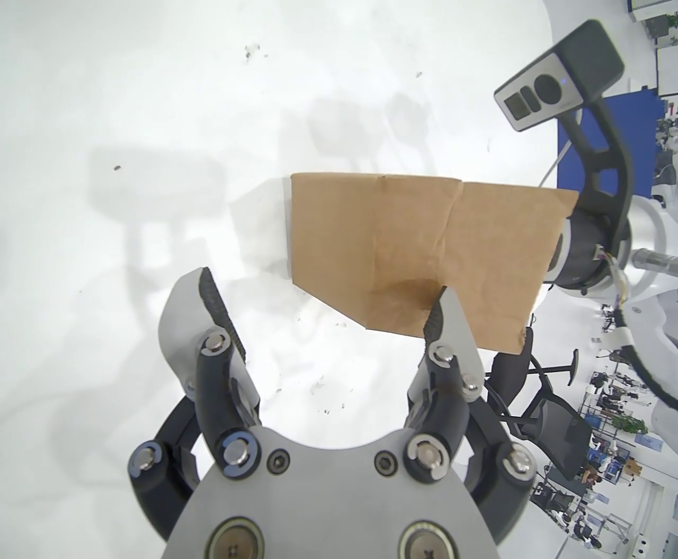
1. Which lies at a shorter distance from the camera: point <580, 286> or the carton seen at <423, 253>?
carton seen at <423, 253>
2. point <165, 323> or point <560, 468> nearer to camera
point <165, 323>
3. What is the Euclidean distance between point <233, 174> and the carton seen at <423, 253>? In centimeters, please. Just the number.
13.2
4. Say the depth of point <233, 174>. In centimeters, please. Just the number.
16.7
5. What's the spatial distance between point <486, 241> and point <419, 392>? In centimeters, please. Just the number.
7.1
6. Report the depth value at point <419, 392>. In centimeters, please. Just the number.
8.3
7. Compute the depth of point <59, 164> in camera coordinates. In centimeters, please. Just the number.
11.6
